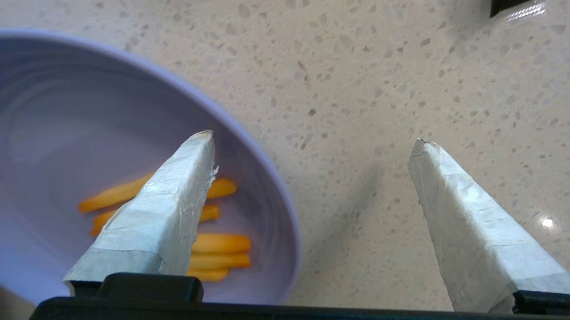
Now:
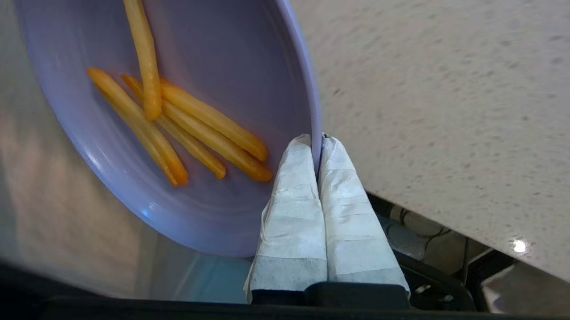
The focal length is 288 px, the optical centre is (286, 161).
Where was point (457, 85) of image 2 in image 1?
[438, 302]
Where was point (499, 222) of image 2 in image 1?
out of view
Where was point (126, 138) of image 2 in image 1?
out of view
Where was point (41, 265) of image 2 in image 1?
out of view
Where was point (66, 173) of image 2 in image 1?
out of view
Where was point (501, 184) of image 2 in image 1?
out of view
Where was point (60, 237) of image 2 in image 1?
out of view
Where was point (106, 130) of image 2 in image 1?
out of view
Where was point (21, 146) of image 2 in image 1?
out of view
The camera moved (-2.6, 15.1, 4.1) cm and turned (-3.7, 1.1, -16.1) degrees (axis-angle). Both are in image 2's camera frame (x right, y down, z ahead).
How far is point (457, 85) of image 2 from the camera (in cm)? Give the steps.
In image 1: (438, 302)
Lens distortion: small
With the camera's turn undone = (438, 302) rotated by (3.7, -1.1, 16.1) degrees = (386, 313)
Shift in y = 313 - 85 = 228 px
Pixels from centre = 313 - 161 = 152 px
Depth = (focal length * move down - pixels from centre * move ahead) / shift = (288 * 15.1 - 152 * 4.1) / 228 = (4348.8 - 623.2) / 228 = 3725.6 / 228 = 16.3 cm
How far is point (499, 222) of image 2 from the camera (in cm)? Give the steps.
In image 1: out of view, so can't triangulate
Depth by eye ~ 19.8 cm
